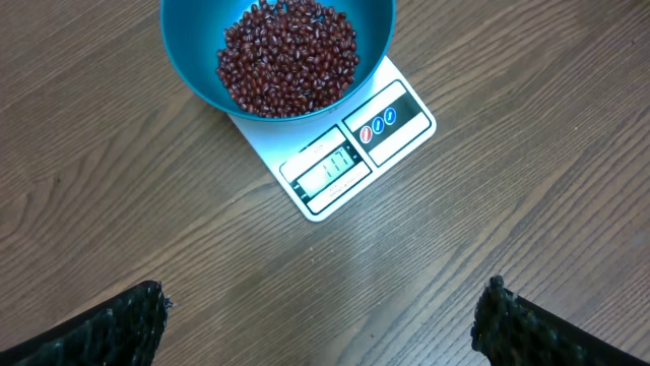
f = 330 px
(1) What advance is still needed to bring the fingertips level with the display near (x=330, y=168)?
A) 60 millimeters
B) 32 millimeters
C) 207 millimeters
D) 111 millimeters
Solution: C
(2) Measure the sideways offset of the display near (x=330, y=168) from the jaws. Roughly is fine.
Solution: 4 millimeters right
